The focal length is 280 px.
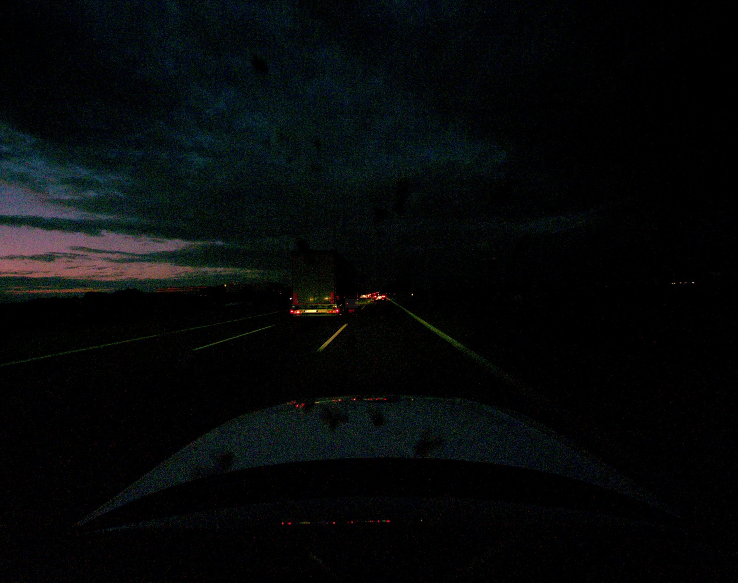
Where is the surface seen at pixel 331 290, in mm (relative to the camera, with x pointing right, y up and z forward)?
(-2123, -39, 13884)

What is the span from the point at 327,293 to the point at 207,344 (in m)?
6.28

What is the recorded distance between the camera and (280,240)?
45.2ft

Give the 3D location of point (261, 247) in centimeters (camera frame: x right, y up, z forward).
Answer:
(-555, 205, 1362)

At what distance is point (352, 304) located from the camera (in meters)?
25.0

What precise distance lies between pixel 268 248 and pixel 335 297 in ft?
13.6

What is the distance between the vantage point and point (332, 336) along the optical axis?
9938mm

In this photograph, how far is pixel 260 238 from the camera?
13490 mm

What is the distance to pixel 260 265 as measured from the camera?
1382 cm

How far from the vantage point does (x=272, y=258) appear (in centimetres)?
1379

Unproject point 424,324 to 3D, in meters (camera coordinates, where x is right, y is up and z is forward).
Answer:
(2.35, -1.59, 12.97)

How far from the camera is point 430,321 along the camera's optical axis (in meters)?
14.2

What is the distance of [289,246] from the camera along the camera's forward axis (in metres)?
14.1

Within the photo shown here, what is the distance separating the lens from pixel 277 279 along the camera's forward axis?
13.9 meters

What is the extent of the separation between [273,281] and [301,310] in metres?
2.26
